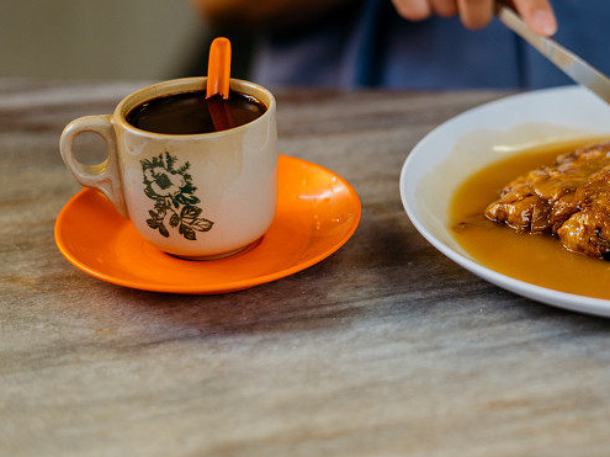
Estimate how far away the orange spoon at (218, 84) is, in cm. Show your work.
Edges: (217, 38), (220, 131)
Real size parallel to the image plane: about 4.6 cm
Size in the image = sqrt((220 - 217)^2 + (131 - 38)^2) = 93 px
Focal length: about 1440 px
Depth = focal length * real size / size in the image = 1440 * 4.6 / 93 = 71.2 cm
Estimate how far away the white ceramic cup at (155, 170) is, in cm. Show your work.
Edges: (60, 155), (278, 155)
Real size parallel to the image plane: about 10.5 cm
Size in the image = 278 - 60 = 218 px
Depth = focal length * real size / size in the image = 1440 * 10.5 / 218 = 69.4 cm
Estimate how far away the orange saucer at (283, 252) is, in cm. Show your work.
Edges: (63, 255), (361, 205)
Real size parallel to the image plane: about 15.2 cm
Size in the image = sqrt((361 - 63)^2 + (255 - 205)^2) = 302 px
Depth = focal length * real size / size in the image = 1440 * 15.2 / 302 = 72.5 cm
